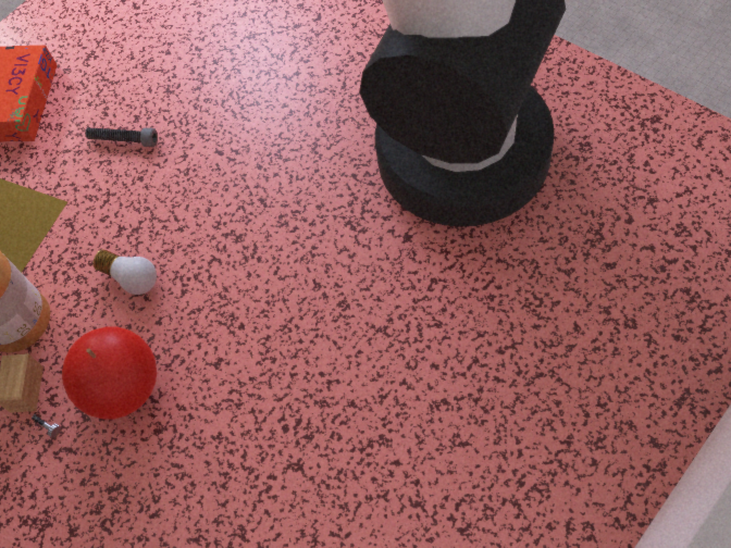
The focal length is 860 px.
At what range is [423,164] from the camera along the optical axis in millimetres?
627

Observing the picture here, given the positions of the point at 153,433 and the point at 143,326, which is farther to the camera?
the point at 143,326

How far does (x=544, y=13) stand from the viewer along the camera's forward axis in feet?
1.78

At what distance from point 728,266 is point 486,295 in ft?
0.54

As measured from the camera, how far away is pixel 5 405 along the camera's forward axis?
58.9 centimetres

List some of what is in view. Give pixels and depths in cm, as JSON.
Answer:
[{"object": "bolt", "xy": [123, 135], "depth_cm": 69.9}, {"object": "bulb", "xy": [126, 271], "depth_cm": 61.8}, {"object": "box", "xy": [0, 94], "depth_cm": 71.3}]

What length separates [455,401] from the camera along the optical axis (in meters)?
0.58

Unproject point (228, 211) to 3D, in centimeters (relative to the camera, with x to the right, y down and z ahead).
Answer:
(-10.6, -4.9, 66.7)

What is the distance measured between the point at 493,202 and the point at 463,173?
3.1 cm

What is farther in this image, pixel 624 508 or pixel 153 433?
pixel 153 433

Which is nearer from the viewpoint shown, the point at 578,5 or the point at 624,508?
the point at 624,508

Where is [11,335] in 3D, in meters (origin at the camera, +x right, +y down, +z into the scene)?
(-0.254, 0.044, 0.606)

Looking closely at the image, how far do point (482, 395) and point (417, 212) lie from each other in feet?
0.48

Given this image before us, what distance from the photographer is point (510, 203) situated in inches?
24.49

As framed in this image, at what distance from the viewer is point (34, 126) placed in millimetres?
718

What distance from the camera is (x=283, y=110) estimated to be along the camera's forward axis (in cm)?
70.9

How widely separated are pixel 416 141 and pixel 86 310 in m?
0.28

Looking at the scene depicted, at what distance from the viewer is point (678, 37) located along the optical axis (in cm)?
160.5
